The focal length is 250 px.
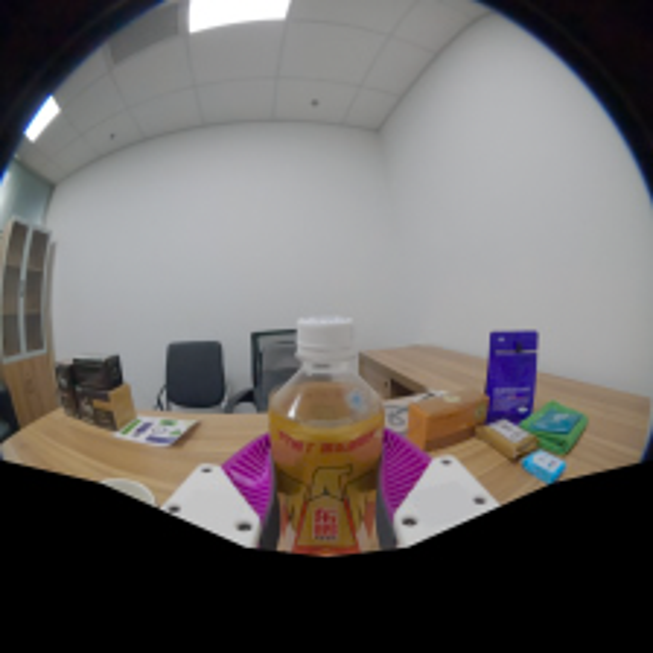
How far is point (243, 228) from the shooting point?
154.4cm

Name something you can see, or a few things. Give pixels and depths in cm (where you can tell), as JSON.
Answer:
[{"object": "dark box", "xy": [94, 389]}, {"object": "black chair", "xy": [196, 374], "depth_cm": 130.4}, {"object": "purple box", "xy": [514, 368], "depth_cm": 40.2}, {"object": "green box", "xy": [555, 427]}, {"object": "long wooden desk", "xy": [467, 374], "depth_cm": 77.8}]

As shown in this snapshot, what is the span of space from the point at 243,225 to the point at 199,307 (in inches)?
24.02

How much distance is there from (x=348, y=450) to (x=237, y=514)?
1.96 inches

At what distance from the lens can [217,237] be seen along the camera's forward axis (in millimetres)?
1505

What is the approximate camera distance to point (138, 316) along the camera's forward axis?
1387 mm

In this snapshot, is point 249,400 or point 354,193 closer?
point 249,400

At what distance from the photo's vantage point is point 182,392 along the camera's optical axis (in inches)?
49.49

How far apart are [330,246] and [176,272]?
107.0 cm

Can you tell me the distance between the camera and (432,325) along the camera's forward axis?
4.693ft

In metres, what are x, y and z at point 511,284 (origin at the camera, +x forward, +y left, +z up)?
(0.821, -0.742, 0.165)

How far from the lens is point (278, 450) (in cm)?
9.9

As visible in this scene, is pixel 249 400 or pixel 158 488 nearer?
pixel 158 488

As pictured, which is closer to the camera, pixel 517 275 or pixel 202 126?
pixel 517 275

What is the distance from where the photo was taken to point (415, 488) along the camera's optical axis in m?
0.07

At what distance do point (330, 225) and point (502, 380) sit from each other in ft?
5.05

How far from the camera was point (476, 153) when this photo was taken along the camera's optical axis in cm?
82.1

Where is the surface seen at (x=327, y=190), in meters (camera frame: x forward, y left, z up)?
(1.670, 0.001, 0.973)
